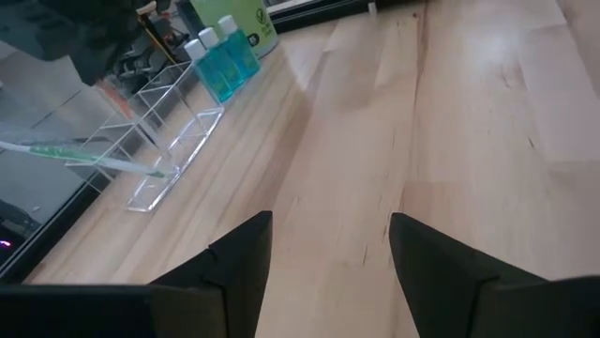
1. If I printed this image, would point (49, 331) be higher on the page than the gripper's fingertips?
no
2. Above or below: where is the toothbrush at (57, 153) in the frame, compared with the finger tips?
above
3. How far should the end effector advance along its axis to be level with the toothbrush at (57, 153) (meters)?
0.18 m
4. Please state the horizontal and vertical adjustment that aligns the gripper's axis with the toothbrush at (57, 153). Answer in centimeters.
25 cm to the left, 3 cm down
